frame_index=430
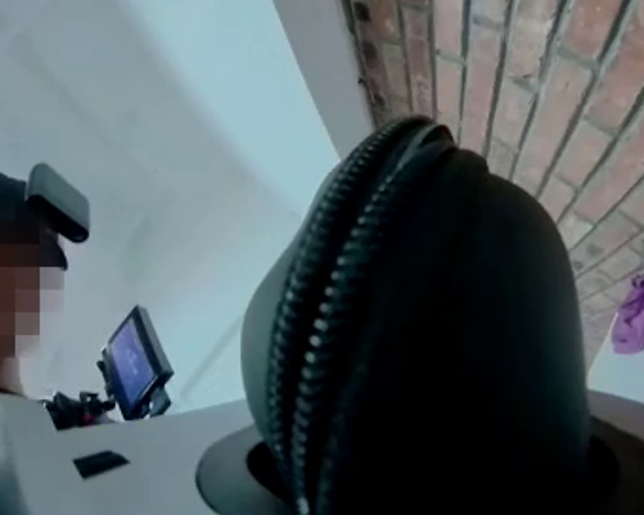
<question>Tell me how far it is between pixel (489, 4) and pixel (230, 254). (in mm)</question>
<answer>Approximately 2135 mm</answer>
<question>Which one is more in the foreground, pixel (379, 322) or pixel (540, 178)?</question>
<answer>Pixel (379, 322)</answer>
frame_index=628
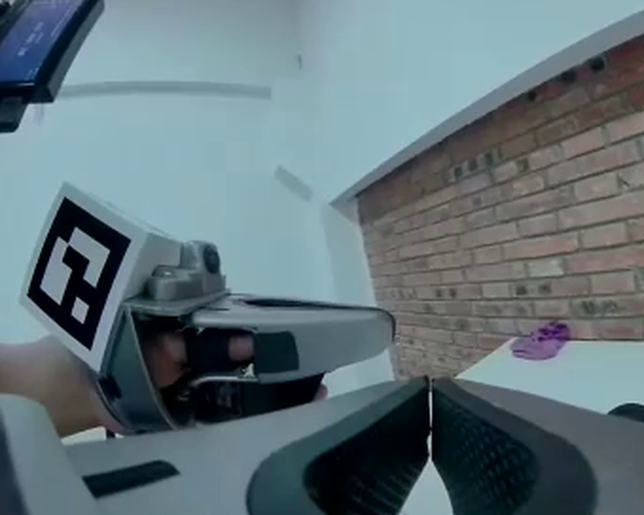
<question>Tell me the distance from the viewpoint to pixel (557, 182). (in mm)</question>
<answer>Approximately 526 mm</answer>
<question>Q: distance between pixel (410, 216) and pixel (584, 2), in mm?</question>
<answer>Approximately 927 mm</answer>
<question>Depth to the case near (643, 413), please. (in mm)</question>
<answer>Approximately 194 mm</answer>
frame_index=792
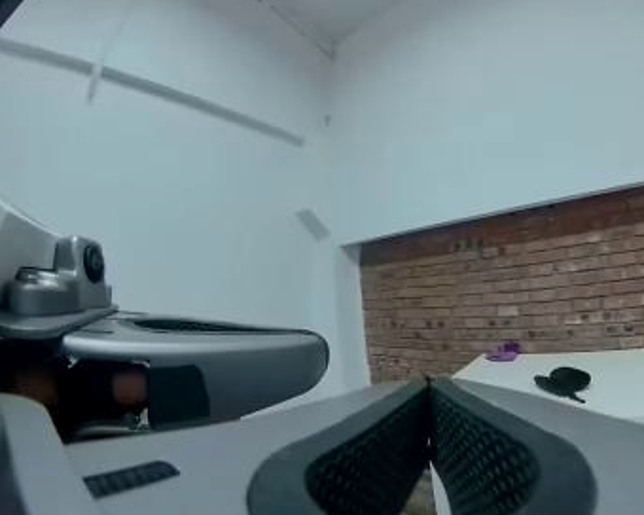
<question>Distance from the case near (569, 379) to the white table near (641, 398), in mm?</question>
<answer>Approximately 224 mm</answer>
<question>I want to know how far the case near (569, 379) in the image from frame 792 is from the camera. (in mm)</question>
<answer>Approximately 611 mm</answer>
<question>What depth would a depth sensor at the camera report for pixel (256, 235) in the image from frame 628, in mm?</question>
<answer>Approximately 1544 mm</answer>
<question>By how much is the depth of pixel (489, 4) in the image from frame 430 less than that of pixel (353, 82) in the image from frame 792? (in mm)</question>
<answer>1682 mm</answer>
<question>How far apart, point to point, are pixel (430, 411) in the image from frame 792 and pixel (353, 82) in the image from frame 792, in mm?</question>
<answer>Approximately 2242 mm</answer>
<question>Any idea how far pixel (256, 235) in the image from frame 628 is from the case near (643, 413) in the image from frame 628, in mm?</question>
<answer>Approximately 1569 mm</answer>
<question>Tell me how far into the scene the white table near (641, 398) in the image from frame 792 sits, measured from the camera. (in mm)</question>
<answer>Approximately 407 mm</answer>
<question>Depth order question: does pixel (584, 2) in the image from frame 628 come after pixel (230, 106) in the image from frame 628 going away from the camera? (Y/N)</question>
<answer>N</answer>
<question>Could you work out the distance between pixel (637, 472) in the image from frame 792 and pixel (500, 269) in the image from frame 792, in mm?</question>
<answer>Approximately 1378 mm</answer>
